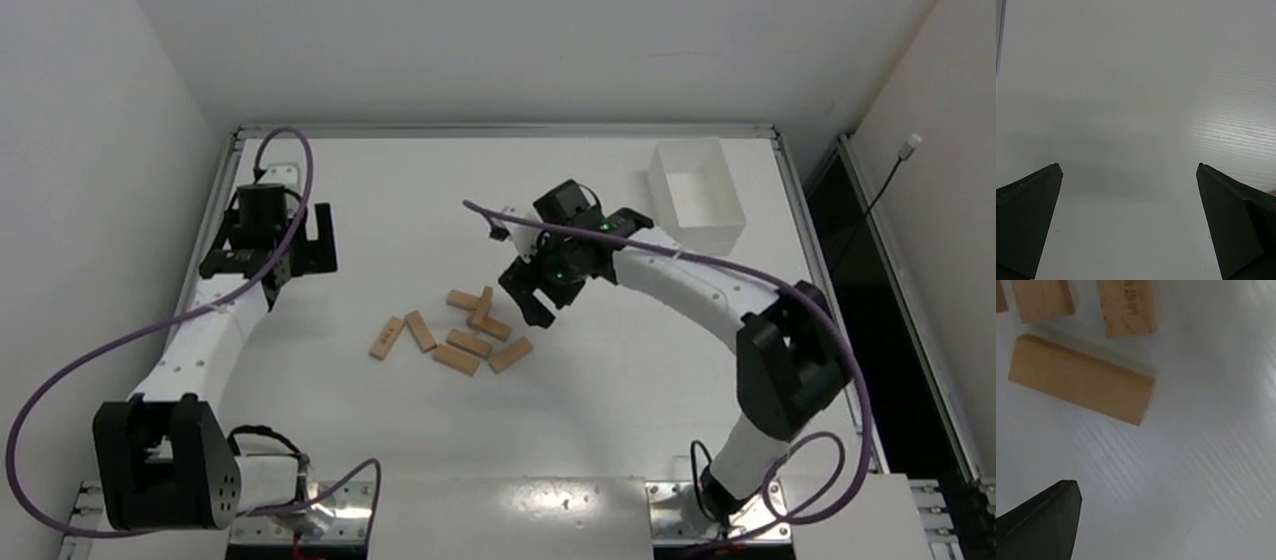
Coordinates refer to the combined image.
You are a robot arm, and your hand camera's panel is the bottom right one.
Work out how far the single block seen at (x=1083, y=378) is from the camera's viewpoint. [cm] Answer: roughly 23.2 cm
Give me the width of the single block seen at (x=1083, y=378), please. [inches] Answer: roughly 1.1 in
